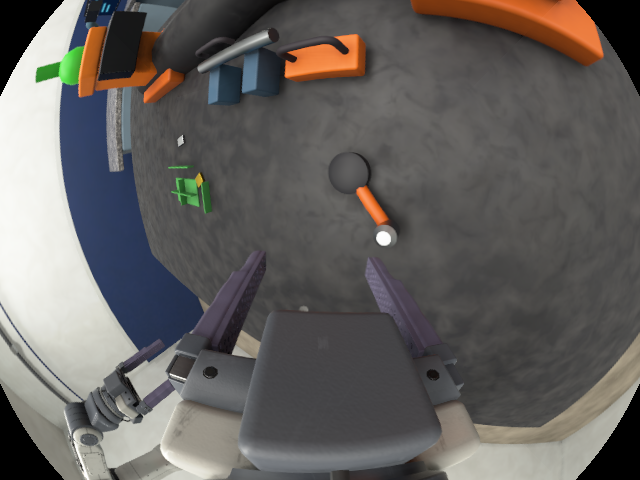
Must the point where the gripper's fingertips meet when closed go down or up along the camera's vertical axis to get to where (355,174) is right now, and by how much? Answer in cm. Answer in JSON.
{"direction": "up", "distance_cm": 9.5}

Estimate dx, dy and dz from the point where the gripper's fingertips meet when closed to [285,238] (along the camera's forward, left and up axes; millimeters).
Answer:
(187, 56, 21)

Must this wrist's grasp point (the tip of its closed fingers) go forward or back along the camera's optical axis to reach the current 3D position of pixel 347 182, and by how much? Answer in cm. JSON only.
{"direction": "forward", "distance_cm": 7.7}

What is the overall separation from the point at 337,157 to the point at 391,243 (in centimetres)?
11.9

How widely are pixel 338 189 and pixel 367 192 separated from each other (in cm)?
3.7

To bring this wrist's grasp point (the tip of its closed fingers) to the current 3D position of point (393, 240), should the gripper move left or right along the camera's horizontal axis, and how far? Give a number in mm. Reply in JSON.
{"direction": "right", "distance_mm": 83}

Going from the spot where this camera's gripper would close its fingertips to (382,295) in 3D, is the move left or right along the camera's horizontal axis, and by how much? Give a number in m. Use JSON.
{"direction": "right", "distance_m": 0.041}

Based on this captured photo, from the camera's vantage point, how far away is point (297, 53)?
19.1 centimetres

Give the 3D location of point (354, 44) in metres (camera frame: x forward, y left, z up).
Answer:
(0.159, -0.038, 0.215)

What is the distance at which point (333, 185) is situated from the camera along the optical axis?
0.258m

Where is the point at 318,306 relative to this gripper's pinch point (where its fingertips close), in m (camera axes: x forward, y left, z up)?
(0.212, 0.000, -0.104)

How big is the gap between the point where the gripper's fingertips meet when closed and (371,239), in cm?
13.3

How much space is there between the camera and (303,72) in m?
0.200

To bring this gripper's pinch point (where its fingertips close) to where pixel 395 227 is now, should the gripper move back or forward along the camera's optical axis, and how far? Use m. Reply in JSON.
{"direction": "forward", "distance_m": 0.060}

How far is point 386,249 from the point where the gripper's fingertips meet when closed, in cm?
13.8

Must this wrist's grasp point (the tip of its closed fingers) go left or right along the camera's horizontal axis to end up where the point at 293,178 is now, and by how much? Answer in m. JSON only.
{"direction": "left", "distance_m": 0.037}

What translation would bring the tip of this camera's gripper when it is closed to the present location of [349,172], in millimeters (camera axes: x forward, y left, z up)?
(70, -37, 98)

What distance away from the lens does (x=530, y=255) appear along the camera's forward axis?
16.8 centimetres

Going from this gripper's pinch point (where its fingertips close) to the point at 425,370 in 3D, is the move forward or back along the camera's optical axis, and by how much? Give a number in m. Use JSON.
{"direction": "back", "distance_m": 0.115}
